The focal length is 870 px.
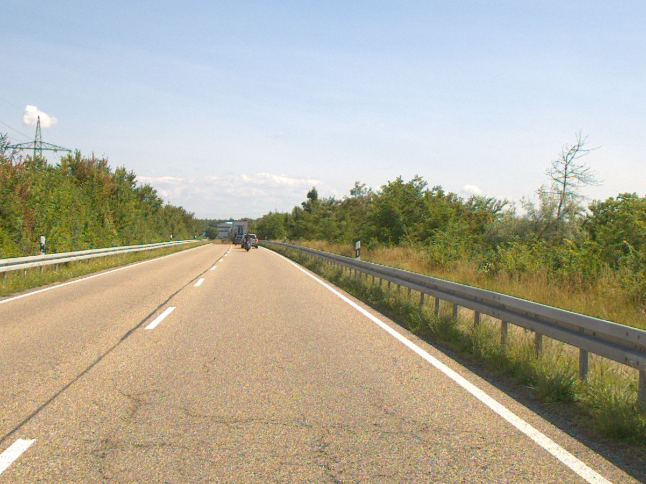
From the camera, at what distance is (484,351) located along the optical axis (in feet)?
34.1

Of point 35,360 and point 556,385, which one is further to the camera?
point 35,360

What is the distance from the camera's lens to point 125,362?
10149mm

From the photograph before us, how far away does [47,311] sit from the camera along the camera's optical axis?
16576 millimetres

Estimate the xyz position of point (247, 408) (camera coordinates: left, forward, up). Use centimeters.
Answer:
(66, 757, -139)

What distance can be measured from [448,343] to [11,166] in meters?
29.5

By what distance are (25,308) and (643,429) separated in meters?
13.6

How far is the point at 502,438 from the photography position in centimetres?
666

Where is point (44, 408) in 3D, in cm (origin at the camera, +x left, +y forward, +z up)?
(243, 749, -139)

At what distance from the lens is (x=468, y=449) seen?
6188 millimetres

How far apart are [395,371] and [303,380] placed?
1.16 m

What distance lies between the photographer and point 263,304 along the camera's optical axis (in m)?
18.3

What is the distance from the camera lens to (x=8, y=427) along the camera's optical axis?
6.77 meters

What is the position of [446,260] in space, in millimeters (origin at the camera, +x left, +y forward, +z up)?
(-4849, 34549, -707)

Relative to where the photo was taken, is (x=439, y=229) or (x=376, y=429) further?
(x=439, y=229)

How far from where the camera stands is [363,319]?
50.3ft

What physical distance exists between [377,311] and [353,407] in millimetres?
9351

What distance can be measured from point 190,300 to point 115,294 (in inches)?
105

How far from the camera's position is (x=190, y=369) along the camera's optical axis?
9.71 meters

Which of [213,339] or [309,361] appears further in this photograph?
[213,339]

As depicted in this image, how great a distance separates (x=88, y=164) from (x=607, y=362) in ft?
173

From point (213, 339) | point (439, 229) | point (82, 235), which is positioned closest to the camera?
point (213, 339)

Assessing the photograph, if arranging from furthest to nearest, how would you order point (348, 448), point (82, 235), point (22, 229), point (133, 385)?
point (82, 235) → point (22, 229) → point (133, 385) → point (348, 448)
